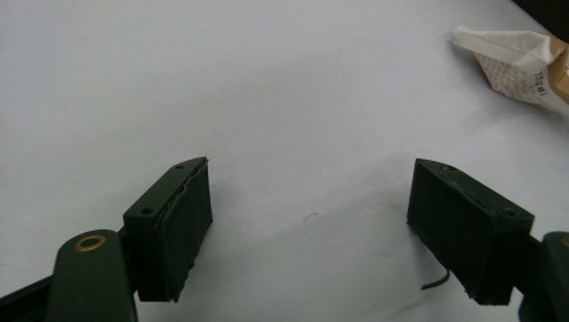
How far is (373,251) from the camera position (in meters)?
0.099

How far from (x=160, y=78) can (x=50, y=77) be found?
0.050m

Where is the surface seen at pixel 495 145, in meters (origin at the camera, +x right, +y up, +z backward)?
(0.085, 0.006, -0.115)

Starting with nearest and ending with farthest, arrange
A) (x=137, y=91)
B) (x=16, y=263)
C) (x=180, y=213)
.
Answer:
(x=180, y=213) → (x=16, y=263) → (x=137, y=91)

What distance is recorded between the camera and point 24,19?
5.61 inches

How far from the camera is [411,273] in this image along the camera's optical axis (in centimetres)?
9.6

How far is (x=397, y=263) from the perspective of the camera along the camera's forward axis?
0.097 m

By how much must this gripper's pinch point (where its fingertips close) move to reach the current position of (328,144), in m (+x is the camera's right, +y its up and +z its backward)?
(0.007, 0.013, -0.003)

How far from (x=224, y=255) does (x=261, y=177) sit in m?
0.030

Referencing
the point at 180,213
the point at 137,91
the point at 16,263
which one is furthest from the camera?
the point at 137,91

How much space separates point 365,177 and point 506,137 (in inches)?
2.42

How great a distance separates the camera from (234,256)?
0.098 m

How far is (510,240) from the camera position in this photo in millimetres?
61

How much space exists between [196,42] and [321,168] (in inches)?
3.33

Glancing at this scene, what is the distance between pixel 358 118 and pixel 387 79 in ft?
0.081

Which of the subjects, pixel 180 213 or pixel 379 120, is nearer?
pixel 180 213

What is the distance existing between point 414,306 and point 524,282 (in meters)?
0.038

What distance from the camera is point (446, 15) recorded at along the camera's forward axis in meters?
0.143

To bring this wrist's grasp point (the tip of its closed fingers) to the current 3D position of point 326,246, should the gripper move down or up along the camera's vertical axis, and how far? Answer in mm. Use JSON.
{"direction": "down", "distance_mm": 23}

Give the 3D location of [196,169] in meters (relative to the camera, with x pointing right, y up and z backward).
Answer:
(-0.025, -0.003, -0.083)

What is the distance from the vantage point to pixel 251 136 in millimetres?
117

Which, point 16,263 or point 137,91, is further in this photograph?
point 137,91

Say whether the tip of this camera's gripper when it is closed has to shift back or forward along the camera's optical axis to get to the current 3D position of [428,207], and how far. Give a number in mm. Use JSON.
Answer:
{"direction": "back", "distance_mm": 31}

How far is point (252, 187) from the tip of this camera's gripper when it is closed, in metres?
0.023

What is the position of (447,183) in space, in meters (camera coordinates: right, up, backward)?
(0.042, -0.006, -0.074)

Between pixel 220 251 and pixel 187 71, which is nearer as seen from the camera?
pixel 220 251

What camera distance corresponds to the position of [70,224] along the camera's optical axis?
0.103m
